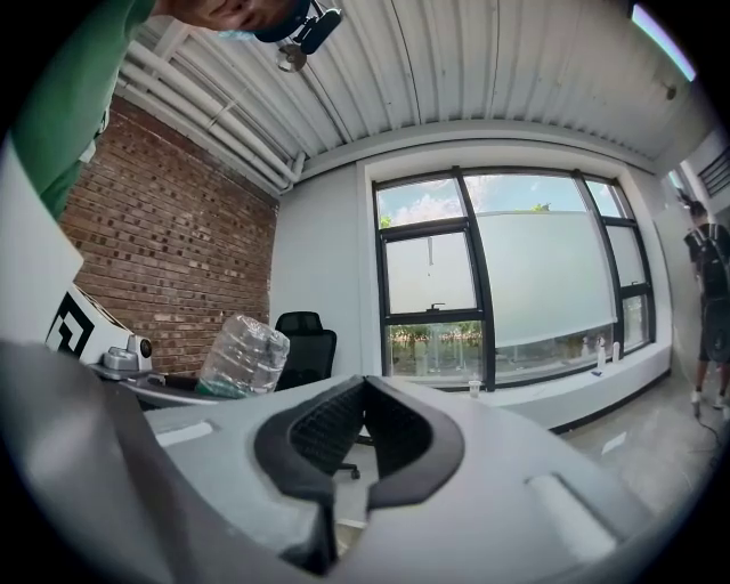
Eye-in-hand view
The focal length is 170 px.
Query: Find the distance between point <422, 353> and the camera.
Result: Estimated at 144.3 centimetres.
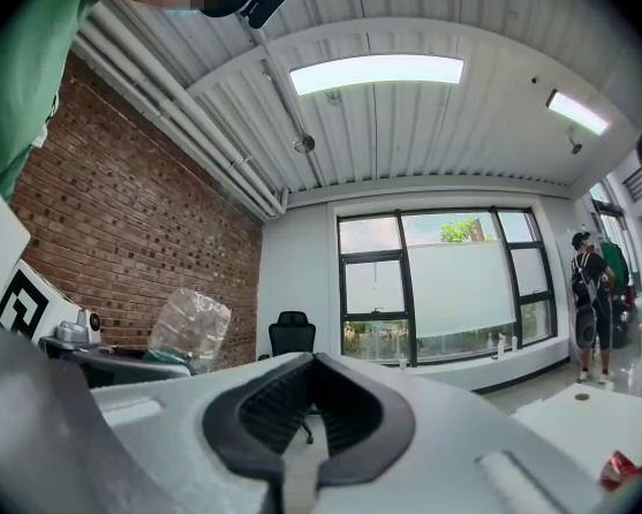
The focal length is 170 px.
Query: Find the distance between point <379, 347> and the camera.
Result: Estimated at 203.5 centimetres.
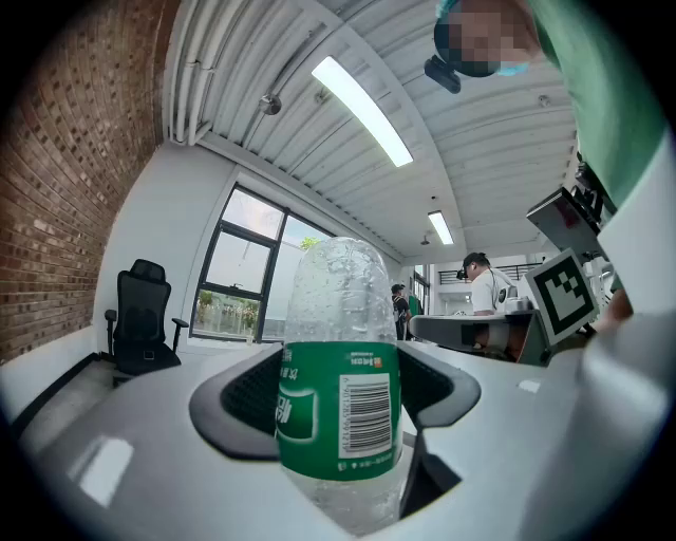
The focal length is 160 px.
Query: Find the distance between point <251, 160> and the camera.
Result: Estimated at 175.9 centimetres.
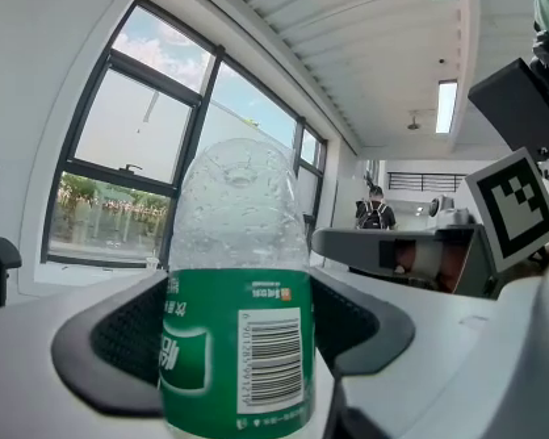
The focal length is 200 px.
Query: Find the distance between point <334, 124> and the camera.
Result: Estimated at 310.4 centimetres.
